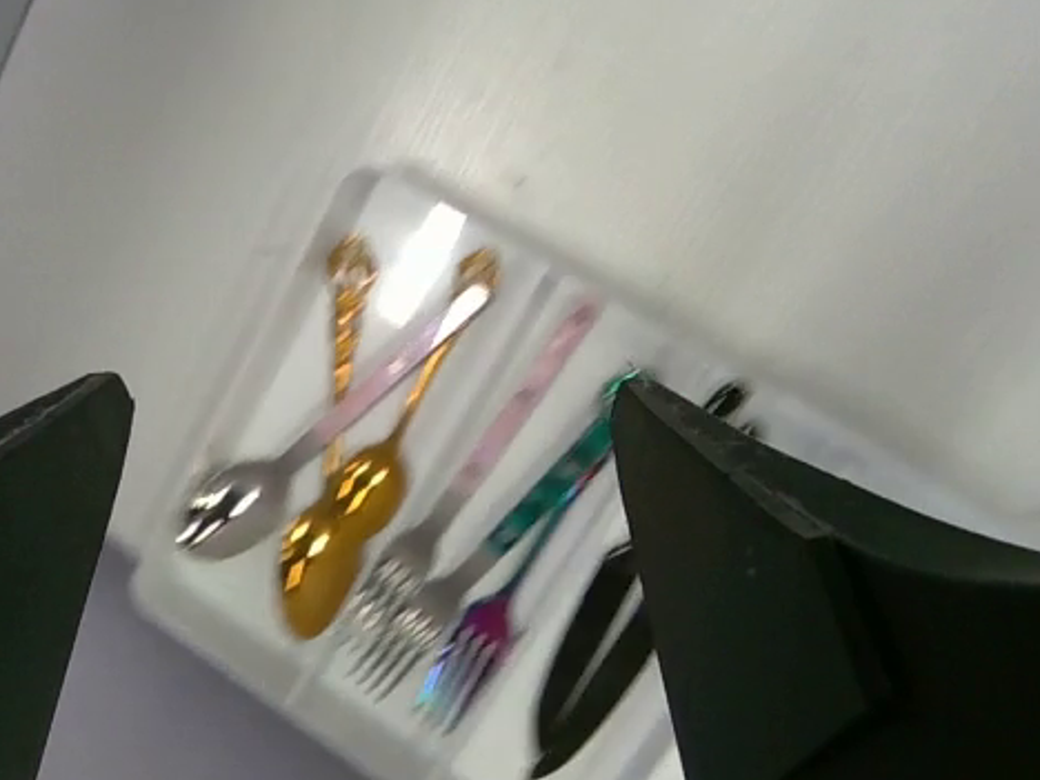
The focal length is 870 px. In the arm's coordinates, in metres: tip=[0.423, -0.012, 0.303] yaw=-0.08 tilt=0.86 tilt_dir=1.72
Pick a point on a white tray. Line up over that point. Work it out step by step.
White tray: pixel (216, 605)
Where the gripper would land: (535, 304)
Offset right in the image: about -0.177 m
Offset up in the image: about -0.173 m
Image right, in the arm's axes = (cos(yaw), sin(yaw)) = (cos(-0.08), sin(-0.08)) = (0.997, -0.080)
Image up, in the arm's axes = (-sin(yaw), cos(yaw)) = (0.080, 0.997)
Move = offset right * image right + offset up * image up = -0.177 * (0.997, -0.080) + (-0.173) * (0.080, 0.997) = (-0.190, -0.158) m
Target = tip + move = (0.423, -0.012) + (-0.190, -0.158) = (0.233, -0.170) m
Distance to move = sqrt((-0.190)^2 + (-0.158)^2) = 0.247 m
Already lined up (within 0.02 m)? 0.247 >= 0.02, so no
